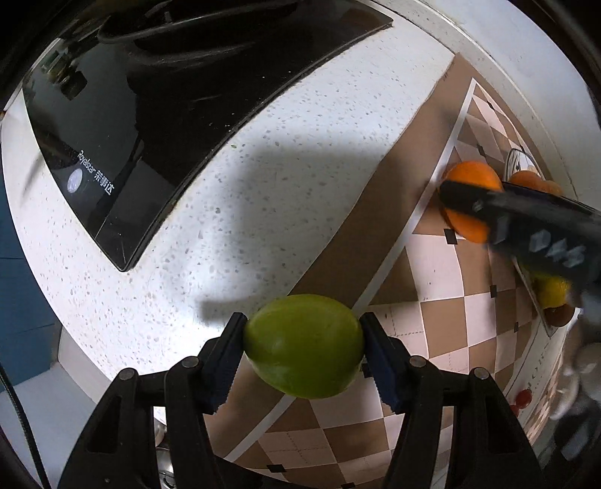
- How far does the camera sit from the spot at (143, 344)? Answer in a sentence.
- The depth is 121 mm.
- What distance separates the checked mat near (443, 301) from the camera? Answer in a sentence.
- Its depth is about 150 mm.
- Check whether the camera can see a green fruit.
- Yes
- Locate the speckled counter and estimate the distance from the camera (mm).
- (233, 211), 132 mm
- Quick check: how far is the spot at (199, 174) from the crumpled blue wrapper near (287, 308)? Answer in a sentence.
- I'd need a view that shows the crumpled blue wrapper, and this one doesn't.
